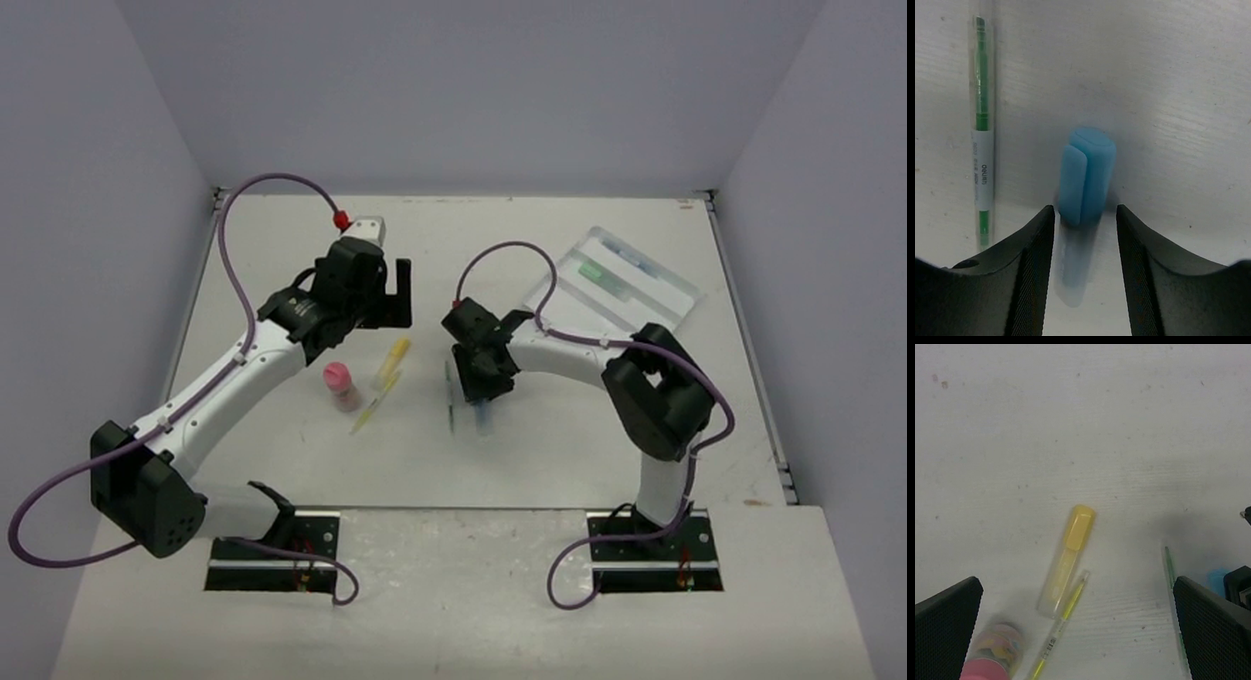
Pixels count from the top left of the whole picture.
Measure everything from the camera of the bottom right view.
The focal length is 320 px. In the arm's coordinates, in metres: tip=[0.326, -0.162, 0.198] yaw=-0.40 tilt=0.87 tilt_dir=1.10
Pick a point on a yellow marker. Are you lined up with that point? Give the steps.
Yellow marker: at (1067, 559)
Spot straight below the gripper: (1065, 574)
Gap right in the image ≈ 0.000 m
Gap up in the image ≈ 0.014 m
Image right, in the arm's axes = (cos(yaw), sin(yaw)) = (cos(-0.40), sin(-0.40)) = (0.921, -0.389)
Image up, in the arm's axes = (-sin(yaw), cos(yaw)) = (0.389, 0.921)
Move = gap right * image right + gap up * image up = 0.000 * (0.921, -0.389) + 0.014 * (0.389, 0.921) = (0.005, 0.013) m
Goal = tip + move = (0.326, -0.162) + (0.005, 0.013) = (0.331, -0.149) m
Distance to move = sqrt(0.005^2 + 0.013^2) = 0.014 m
Lined up (within 0.02 m)? 0.014 < 0.02, so yes
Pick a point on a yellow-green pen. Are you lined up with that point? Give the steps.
Yellow-green pen: at (1053, 635)
Spot straight below the gripper: (1065, 574)
Gap right in the image ≈ -0.013 m
Gap up in the image ≈ -0.063 m
Image right, in the arm's axes = (cos(yaw), sin(yaw)) = (cos(-0.40), sin(-0.40)) = (0.921, -0.389)
Image up, in the arm's axes = (-sin(yaw), cos(yaw)) = (0.389, 0.921)
Move = gap right * image right + gap up * image up = -0.013 * (0.921, -0.389) + (-0.063) * (0.389, 0.921) = (-0.036, -0.053) m
Goal = tip + move = (0.326, -0.162) + (-0.036, -0.053) = (0.290, -0.215) m
Distance to move = sqrt((-0.036)^2 + (-0.053)^2) = 0.064 m
Lined up (within 0.02 m)? 0.064 >= 0.02, so no
